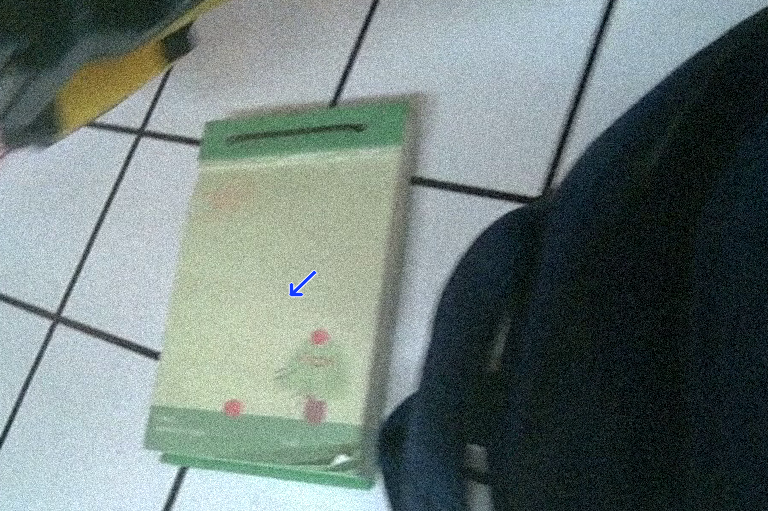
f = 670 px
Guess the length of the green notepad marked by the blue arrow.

0.15 m

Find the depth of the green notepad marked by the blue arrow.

0.25 m

